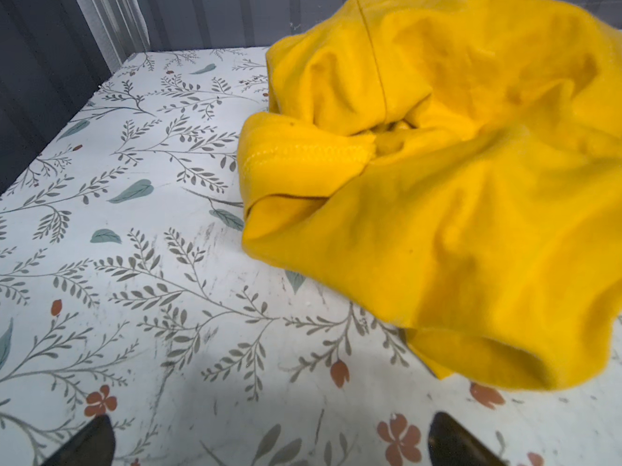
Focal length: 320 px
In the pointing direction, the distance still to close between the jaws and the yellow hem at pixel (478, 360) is 0.024 meters.
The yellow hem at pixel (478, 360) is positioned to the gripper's right.
